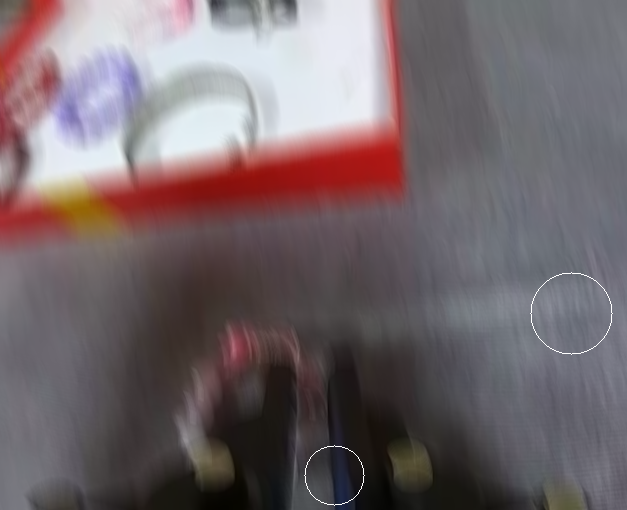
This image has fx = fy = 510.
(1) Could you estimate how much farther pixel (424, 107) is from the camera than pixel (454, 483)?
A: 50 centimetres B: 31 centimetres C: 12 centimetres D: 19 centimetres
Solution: C
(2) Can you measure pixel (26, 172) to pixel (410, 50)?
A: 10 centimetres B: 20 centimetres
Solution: B
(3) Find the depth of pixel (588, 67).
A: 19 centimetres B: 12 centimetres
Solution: A
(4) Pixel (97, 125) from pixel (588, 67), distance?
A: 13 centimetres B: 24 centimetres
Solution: B
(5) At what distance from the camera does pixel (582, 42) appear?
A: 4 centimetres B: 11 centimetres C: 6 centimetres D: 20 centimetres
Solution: D
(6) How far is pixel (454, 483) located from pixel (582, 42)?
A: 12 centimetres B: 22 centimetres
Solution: B
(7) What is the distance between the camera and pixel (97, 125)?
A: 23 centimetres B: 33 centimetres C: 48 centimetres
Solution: A
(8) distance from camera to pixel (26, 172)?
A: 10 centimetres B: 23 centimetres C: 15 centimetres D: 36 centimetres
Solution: B
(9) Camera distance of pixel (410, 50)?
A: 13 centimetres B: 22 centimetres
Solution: B
